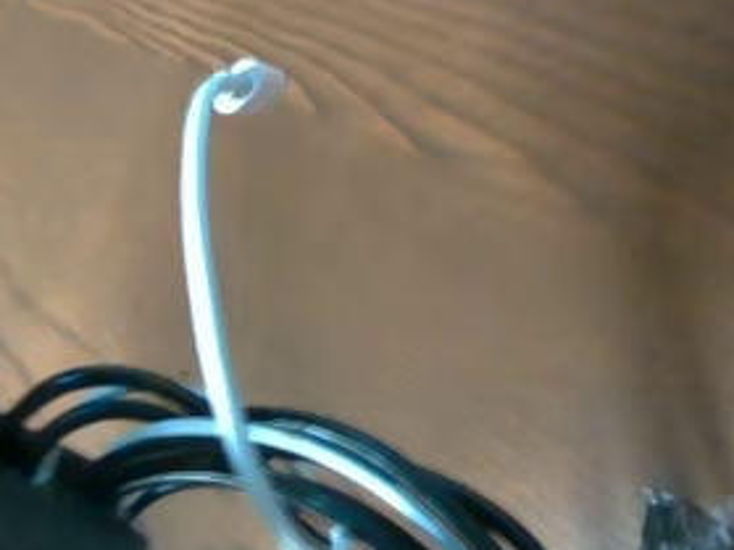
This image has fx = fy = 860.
<question>How far is point (569, 22) from where the picture was taken? Give it in centimetres.</question>
<answer>34.3</answer>
<question>Tell me the distance from the viewpoint to point (109, 75). Give it in centimetres.</question>
<answer>59.1</answer>
<question>Pick the nearer of point (264, 98) and point (574, 432).</question>
<answer>point (574, 432)</answer>
<question>What's the z-distance of point (619, 467) from the camera? Give it in centimetres.</question>
<answer>28.4</answer>
